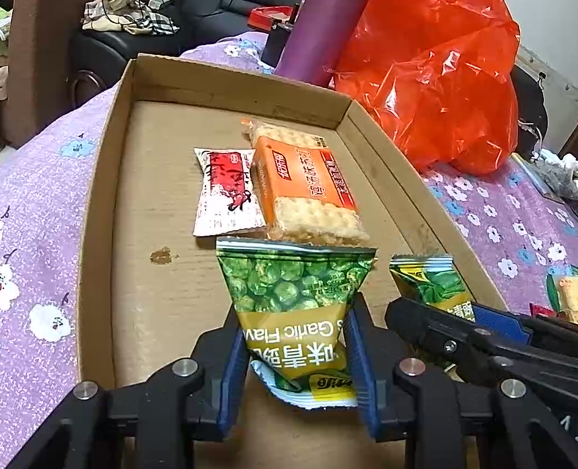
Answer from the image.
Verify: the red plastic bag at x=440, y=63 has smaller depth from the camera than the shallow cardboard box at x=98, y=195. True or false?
false
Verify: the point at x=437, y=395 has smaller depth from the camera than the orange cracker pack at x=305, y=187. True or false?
true
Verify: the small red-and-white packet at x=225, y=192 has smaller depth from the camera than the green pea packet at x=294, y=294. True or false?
false
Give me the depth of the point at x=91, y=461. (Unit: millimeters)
48 mm
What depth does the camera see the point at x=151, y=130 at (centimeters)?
22 cm
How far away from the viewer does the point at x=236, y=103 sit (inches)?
11 in
